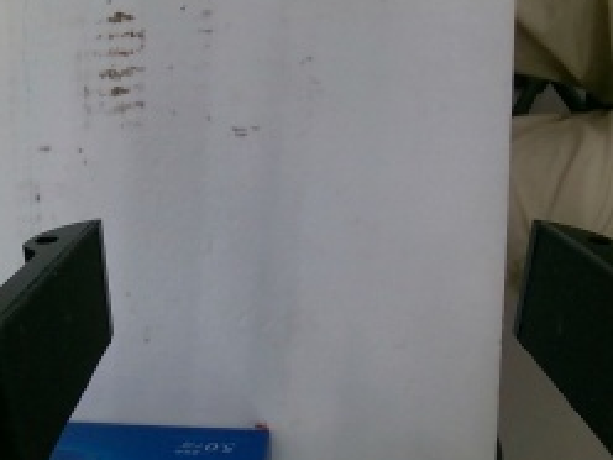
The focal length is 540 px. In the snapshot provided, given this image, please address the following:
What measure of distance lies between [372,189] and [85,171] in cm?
17.9

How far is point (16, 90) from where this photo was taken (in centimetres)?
32.7

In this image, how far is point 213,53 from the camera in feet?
1.07

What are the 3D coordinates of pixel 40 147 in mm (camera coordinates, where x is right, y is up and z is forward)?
(-169, 53, 328)

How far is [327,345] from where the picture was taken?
33.2 cm

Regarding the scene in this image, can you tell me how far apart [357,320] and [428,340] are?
4.5cm

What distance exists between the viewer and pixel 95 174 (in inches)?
12.95

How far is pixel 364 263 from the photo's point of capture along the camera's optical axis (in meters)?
0.33

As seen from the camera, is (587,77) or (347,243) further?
(587,77)

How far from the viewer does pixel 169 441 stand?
31.9cm

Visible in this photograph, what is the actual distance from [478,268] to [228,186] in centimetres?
15.9

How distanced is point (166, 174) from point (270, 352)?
0.13 meters

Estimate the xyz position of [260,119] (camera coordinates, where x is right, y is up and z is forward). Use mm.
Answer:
(-28, 67, 327)

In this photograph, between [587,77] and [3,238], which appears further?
[587,77]

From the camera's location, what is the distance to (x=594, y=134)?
1.471 feet

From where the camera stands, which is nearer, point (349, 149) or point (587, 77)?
point (349, 149)

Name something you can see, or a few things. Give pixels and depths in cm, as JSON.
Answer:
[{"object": "stained sheet", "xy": [263, 191], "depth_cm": 32.9}]

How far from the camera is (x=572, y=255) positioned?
94 mm
